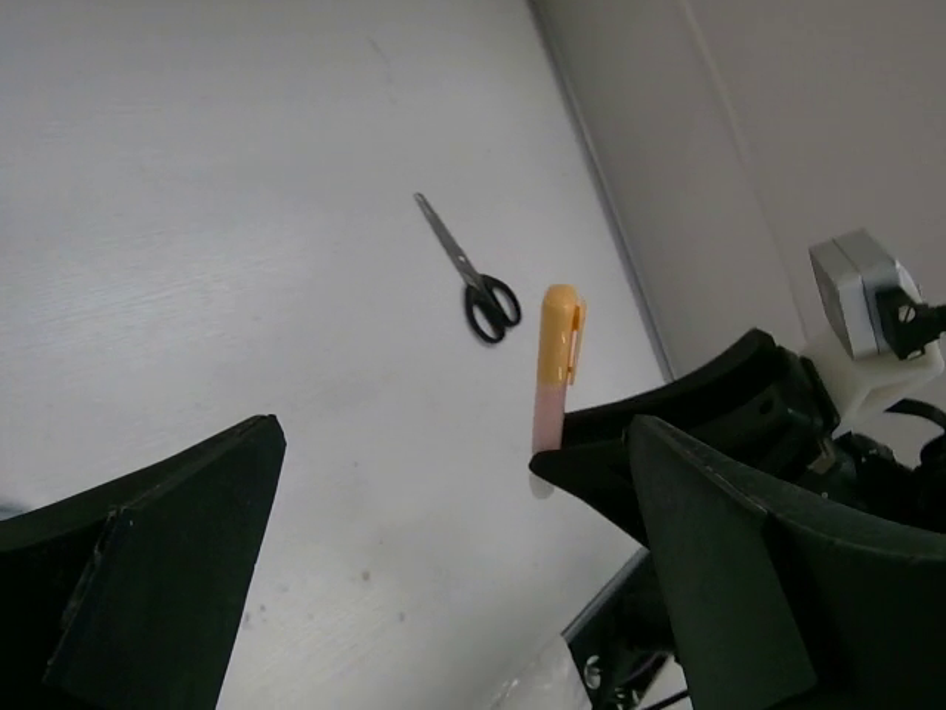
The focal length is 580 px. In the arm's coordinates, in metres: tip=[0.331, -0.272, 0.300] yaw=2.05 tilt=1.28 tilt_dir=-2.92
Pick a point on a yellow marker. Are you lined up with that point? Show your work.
Yellow marker: at (563, 306)
Going straight down, the gripper lands at: (173, 492)
Gap right in the picture ≈ 0.081 m
Gap up in the picture ≈ 0.065 m
Picture right, in the arm's axes = (cos(yaw), sin(yaw)) = (cos(2.05), sin(2.05)) = (-0.461, 0.887)
Picture up, in the arm's axes = (-sin(yaw), cos(yaw)) = (-0.887, -0.461)
Move = gap right * picture right + gap up * picture up = 0.081 * (-0.461, 0.887) + 0.065 * (-0.887, -0.461) = (-0.095, 0.042) m
Target = tip + move = (0.331, -0.272) + (-0.095, 0.042) = (0.236, -0.230) m
Length of the move = sqrt((-0.095)^2 + 0.042^2) = 0.104 m
Lined up (within 0.02 m)? 0.104 >= 0.02, so no
